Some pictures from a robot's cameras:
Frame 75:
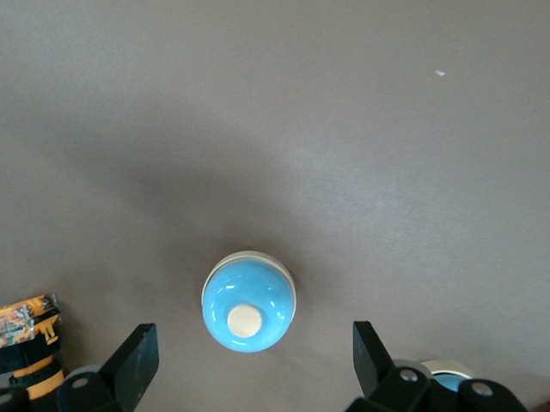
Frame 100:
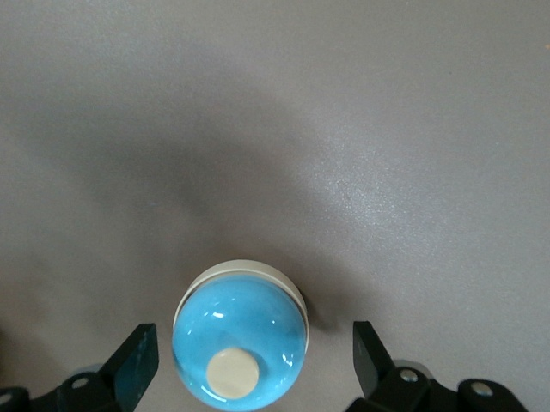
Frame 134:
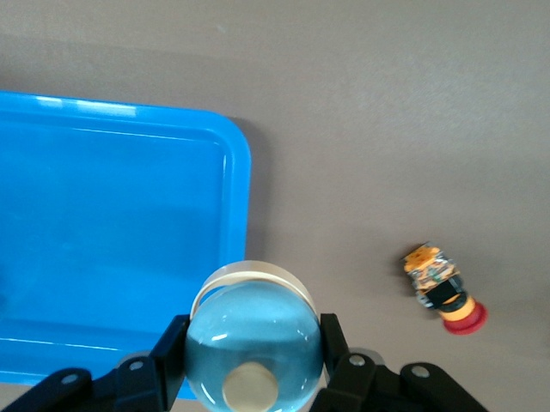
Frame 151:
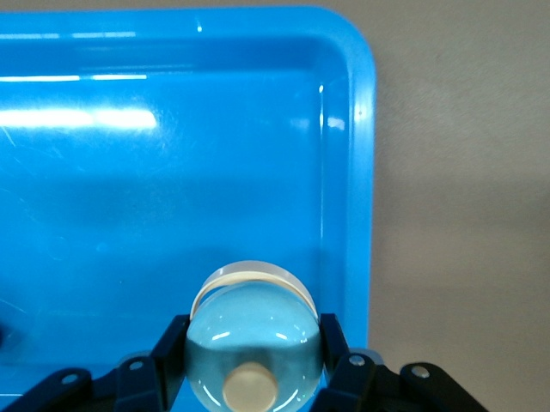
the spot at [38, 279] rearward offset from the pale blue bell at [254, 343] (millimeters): 101
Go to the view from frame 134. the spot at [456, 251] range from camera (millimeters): 296
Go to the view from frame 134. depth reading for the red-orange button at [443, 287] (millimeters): 274
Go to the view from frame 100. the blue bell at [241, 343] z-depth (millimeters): 127
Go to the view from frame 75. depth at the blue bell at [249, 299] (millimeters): 196
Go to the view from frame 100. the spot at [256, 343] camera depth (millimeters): 128
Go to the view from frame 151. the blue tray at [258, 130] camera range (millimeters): 200
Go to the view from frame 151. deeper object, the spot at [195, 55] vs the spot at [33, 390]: spot at [195, 55]
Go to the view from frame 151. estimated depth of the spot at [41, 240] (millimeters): 216
